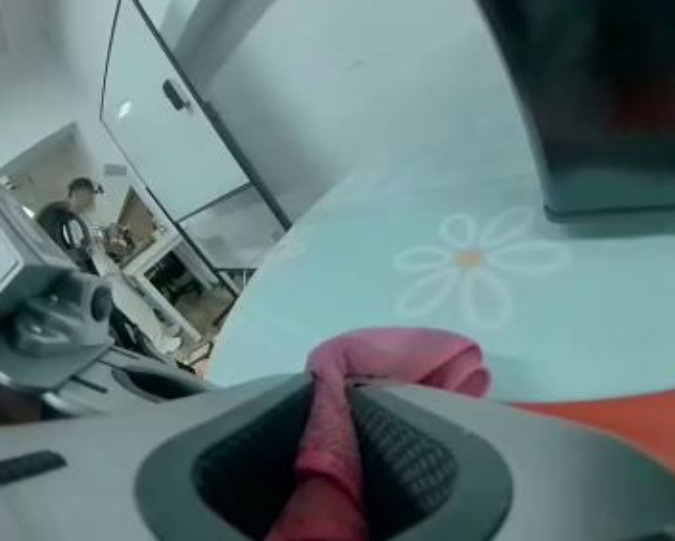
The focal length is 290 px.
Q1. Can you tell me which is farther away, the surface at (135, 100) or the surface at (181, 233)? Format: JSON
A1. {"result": "surface at (181, 233)"}

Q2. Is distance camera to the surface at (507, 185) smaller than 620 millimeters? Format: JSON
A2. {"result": true}

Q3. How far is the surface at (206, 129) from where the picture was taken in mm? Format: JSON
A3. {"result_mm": 869}

